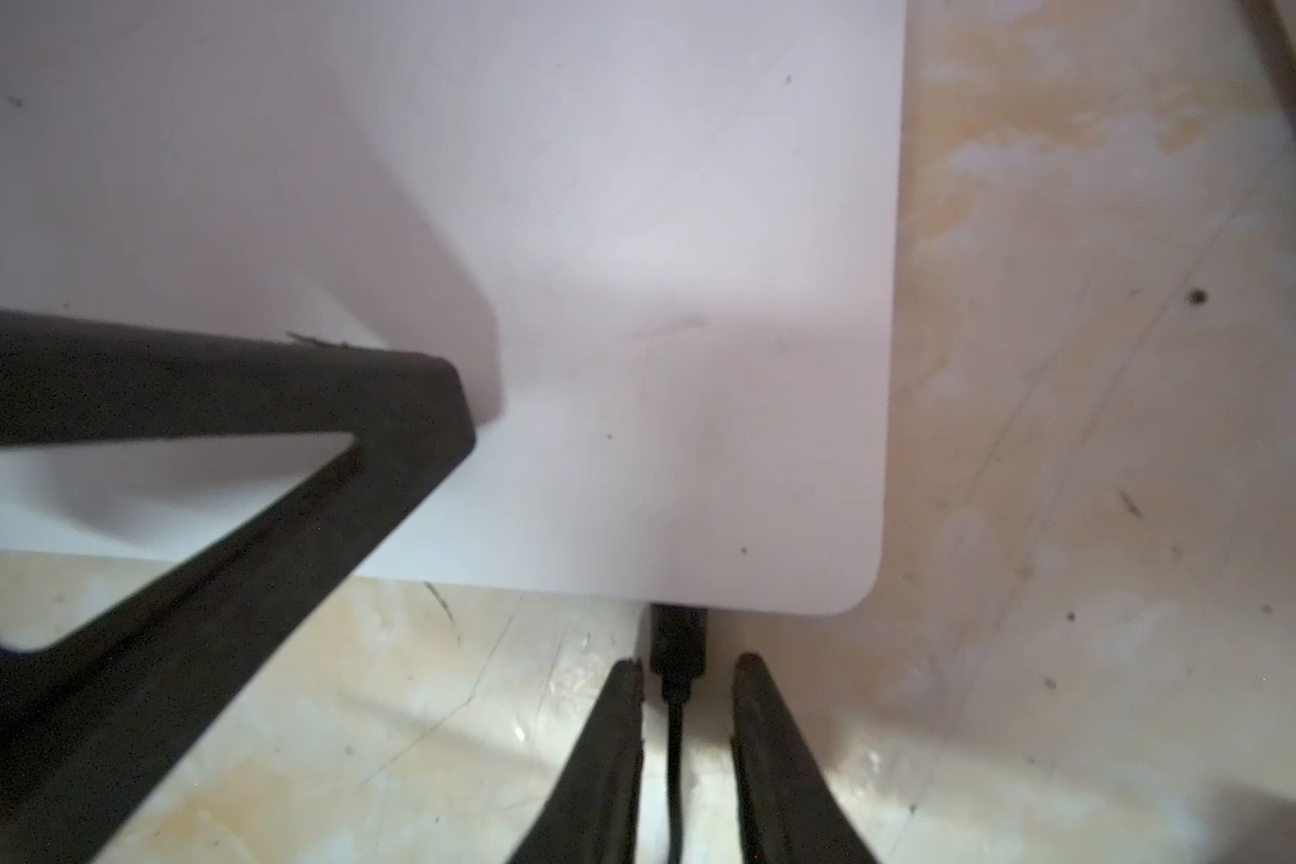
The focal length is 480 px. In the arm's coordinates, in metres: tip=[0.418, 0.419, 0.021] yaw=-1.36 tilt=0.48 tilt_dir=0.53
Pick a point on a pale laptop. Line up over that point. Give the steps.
Pale laptop: pixel (657, 301)
Spot straight below the gripper: (683, 700)
Offset right in the image ~ -0.003 m
Offset up in the image ~ 0.070 m
Image right, in the arm's axes = (cos(yaw), sin(yaw)) = (cos(-1.36), sin(-1.36)) = (0.209, -0.978)
Image up, in the arm's axes = (-sin(yaw), cos(yaw)) = (0.978, 0.209)
Move = offset right * image right + offset up * image up = -0.003 * (0.209, -0.978) + 0.070 * (0.978, 0.209) = (0.068, 0.018) m
New position = tip + move = (0.418, 0.419) + (0.068, 0.018) = (0.486, 0.437) m
Length of the move = sqrt(0.068**2 + 0.018**2) = 0.070 m
Lined up already (within 0.02 m)? 0.070 >= 0.02, so no
